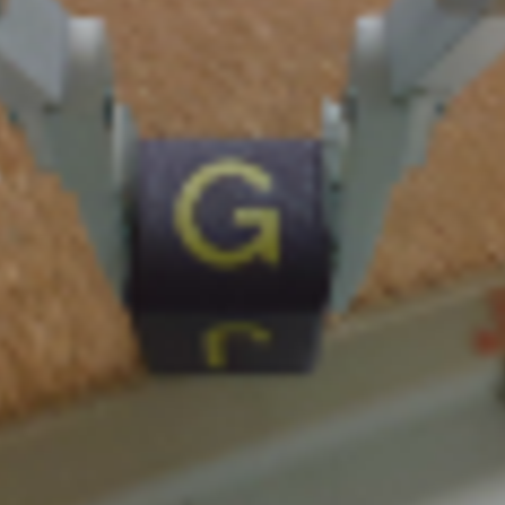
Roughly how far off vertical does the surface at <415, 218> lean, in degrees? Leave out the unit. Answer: 90
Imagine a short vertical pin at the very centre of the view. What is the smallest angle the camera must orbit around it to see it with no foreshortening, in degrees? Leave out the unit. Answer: 43
